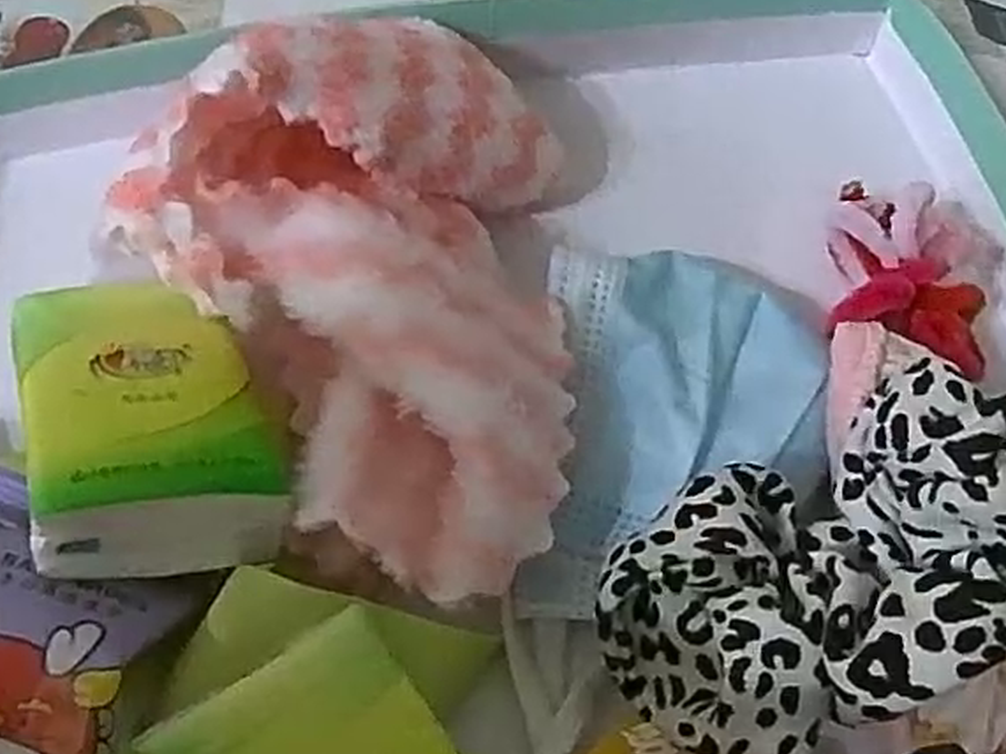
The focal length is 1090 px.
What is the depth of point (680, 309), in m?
0.226
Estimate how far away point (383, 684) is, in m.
0.178
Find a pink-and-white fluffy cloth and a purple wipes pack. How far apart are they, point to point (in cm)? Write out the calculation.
Pink-and-white fluffy cloth: at (314, 185), depth ≈ 20.9 cm
Purple wipes pack: at (2, 663), depth ≈ 17.4 cm
Offset in the image plane ≈ 10.2 cm
Depth offset = 20.9 - 17.4 = 3.5 cm
Total distance = √(offset in the image plane² + depth offset²) = √(10.2² + 3.5²) = 10.8 cm
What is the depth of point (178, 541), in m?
0.192
